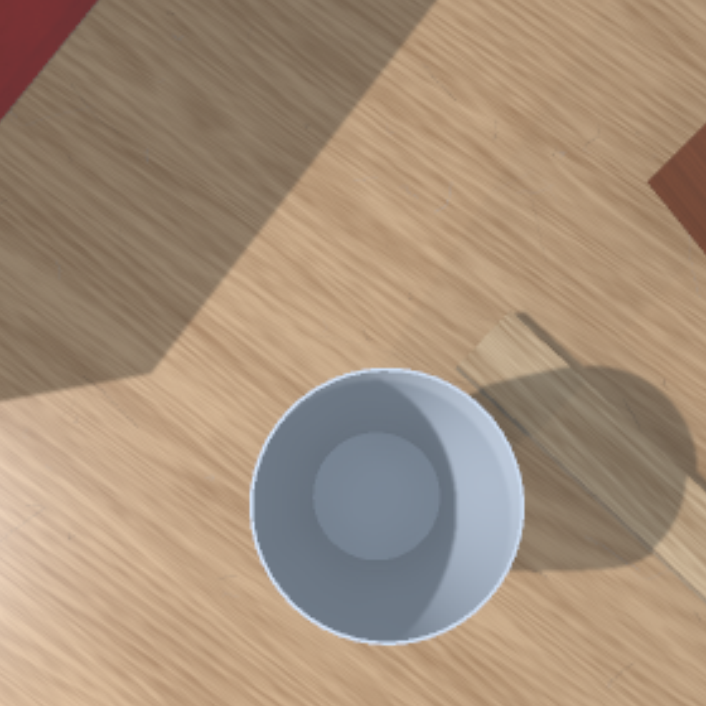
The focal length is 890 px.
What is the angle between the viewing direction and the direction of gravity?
8°.
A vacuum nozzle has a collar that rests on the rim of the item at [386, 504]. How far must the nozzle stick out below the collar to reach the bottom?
4.5 inches.
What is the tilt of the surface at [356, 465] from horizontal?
0°.
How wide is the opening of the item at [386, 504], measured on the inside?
3.1 inches.
